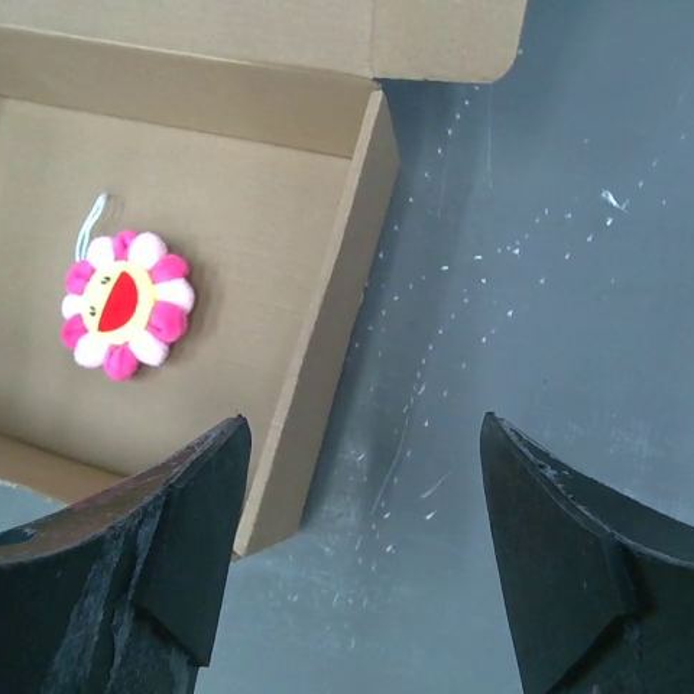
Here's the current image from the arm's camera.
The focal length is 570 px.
To crop this photo so the pink flower plush stays in but the lid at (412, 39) is cut off, which side should I trim from, left or right?
right
In top-left-origin pixel coordinates, is the y of the lid minus the y of the pink flower plush positive or negative?
negative
If pixels are streamed from the bottom row upward, does the pink flower plush arrive before the lid?
yes
If the pink flower plush is the target, is a rightward correction in the camera view the wrong move?
yes
